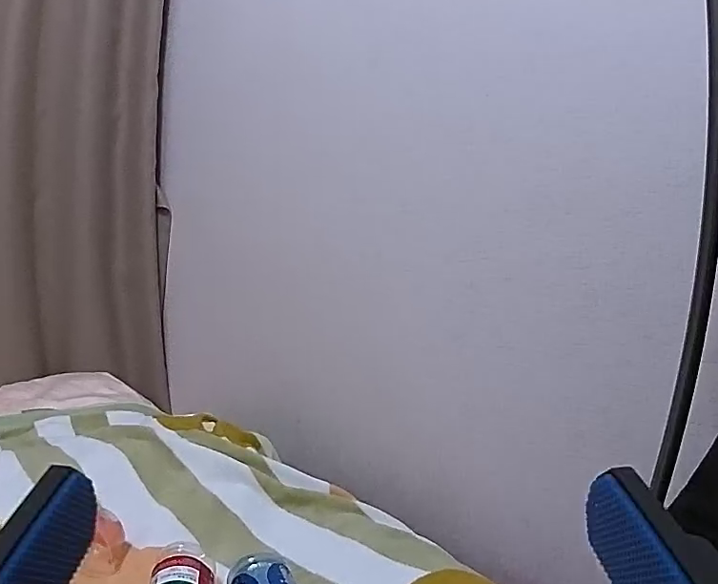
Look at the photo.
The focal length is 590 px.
nearer of the surface at [227, 226] and the surface at [631, 441]:
The surface at [631, 441].
camera-nearest of the surface at [653, 327] and the surface at [614, 560]:
The surface at [614, 560].
larger camera distance the surface at [411, 371] or the surface at [133, 120]:
The surface at [133, 120].
